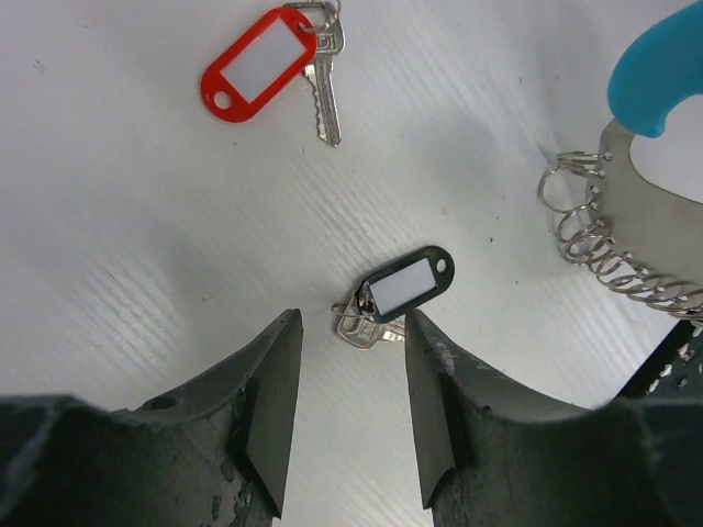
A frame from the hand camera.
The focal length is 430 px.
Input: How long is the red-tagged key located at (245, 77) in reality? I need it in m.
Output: It's 0.048 metres long.
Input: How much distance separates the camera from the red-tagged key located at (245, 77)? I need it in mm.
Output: Maybe 152 millimetres.
